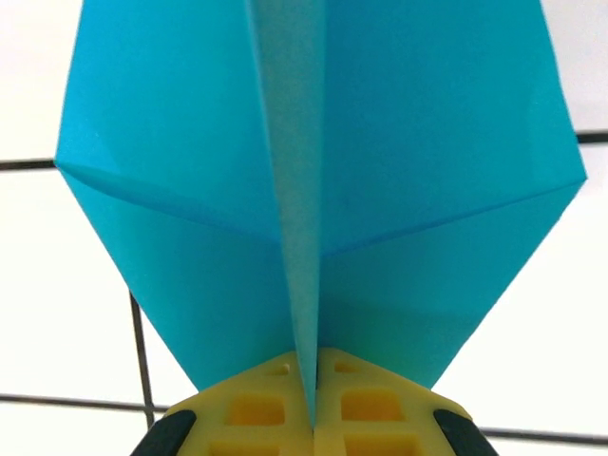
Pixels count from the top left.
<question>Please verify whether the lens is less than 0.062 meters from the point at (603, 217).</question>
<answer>No.</answer>
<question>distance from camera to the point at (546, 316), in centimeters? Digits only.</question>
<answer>12.1</answer>
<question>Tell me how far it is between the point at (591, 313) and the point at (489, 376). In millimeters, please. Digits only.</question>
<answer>38</answer>
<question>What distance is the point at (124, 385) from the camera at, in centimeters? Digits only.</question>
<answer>15.3</answer>
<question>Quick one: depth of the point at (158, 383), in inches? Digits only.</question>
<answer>5.9</answer>
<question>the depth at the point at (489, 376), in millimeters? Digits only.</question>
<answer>128</answer>
